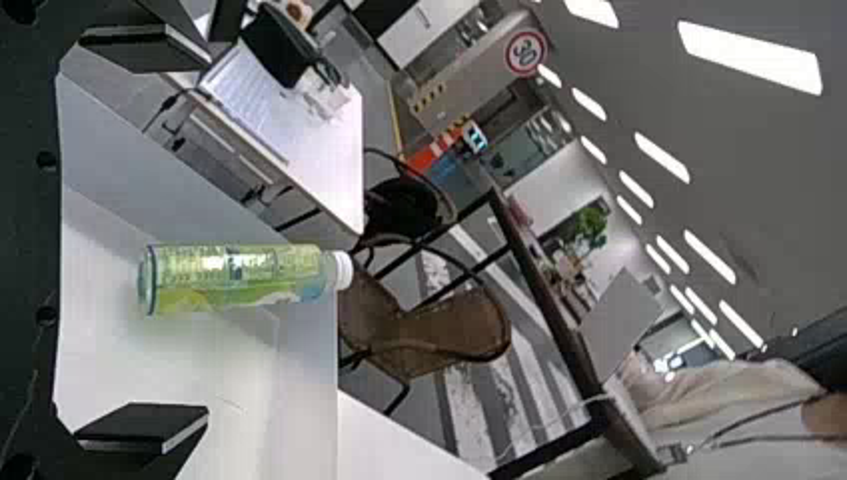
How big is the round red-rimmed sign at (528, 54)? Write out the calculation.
True size ≈ 42.1 cm
Opposite edges: (506, 54), (546, 54)
Size in pixels = 546 − 506 = 40 px
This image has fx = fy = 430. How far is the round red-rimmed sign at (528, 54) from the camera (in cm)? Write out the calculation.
Distance = focal length × true size ÷ size in pixels = 430 × 42.1 ÷ 40 = 452.6 cm
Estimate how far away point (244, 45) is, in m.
1.201
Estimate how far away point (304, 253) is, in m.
0.416
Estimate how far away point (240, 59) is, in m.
1.117
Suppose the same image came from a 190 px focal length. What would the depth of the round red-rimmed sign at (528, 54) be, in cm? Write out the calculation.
Distance = focal length × true size ÷ size in pixels = 190 × 42.1 ÷ 40 = 200.0 cm
